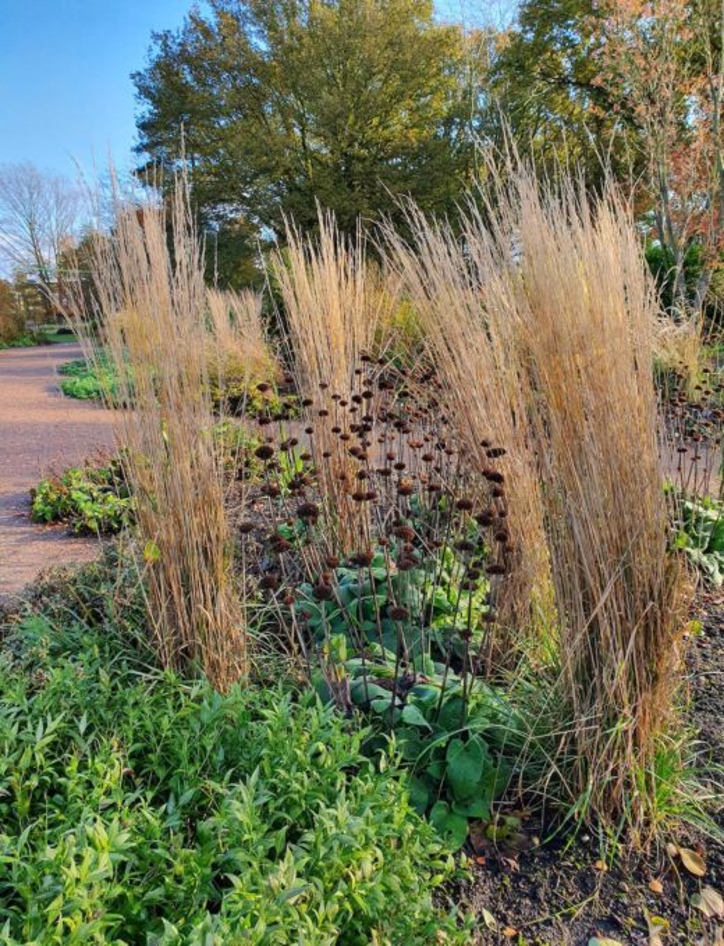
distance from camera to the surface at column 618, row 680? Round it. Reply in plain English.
Relative to the camera, the surface at column 618, row 680 sits at a depth of 1.7 metres.
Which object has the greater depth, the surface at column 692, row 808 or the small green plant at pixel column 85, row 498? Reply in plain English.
When the surface at column 692, row 808 and the small green plant at pixel column 85, row 498 are compared by camera distance, the farther is the small green plant at pixel column 85, row 498.
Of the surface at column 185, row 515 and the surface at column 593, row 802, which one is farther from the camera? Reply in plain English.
Of the pair the surface at column 593, row 802 and the surface at column 185, row 515, the one farther out is the surface at column 185, row 515.
